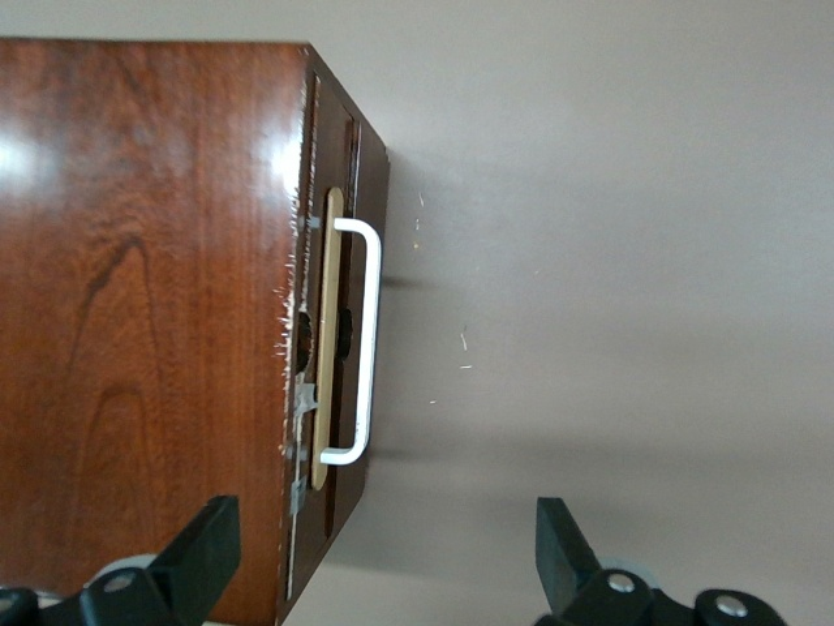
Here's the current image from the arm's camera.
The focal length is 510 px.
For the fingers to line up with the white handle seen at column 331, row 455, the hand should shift 50 millimetres left.
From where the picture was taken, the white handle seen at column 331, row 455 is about 339 millimetres away.
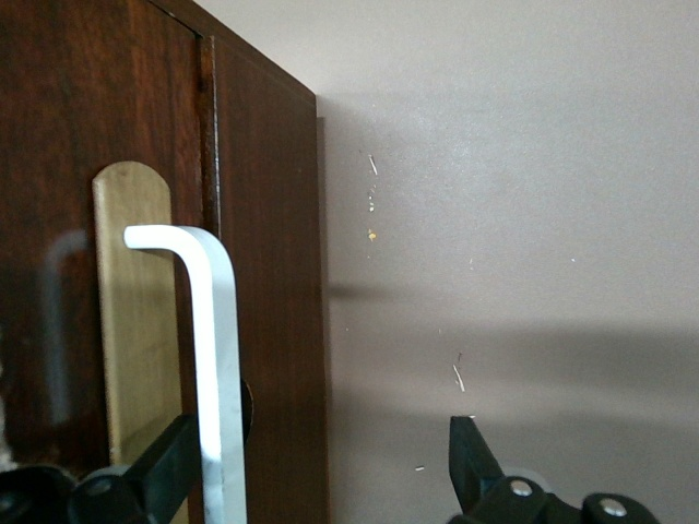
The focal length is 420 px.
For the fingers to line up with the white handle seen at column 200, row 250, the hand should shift 34 millimetres left.
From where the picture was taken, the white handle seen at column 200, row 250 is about 124 millimetres away.
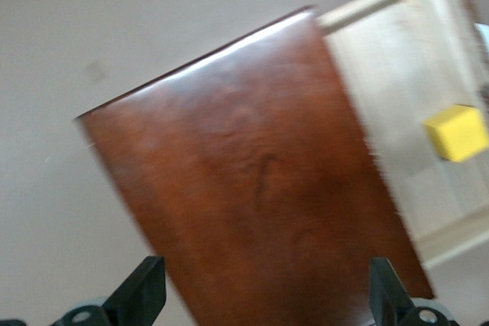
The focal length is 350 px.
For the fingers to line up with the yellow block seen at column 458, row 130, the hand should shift 206 millimetres right.
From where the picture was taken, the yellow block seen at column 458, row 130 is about 403 millimetres away.
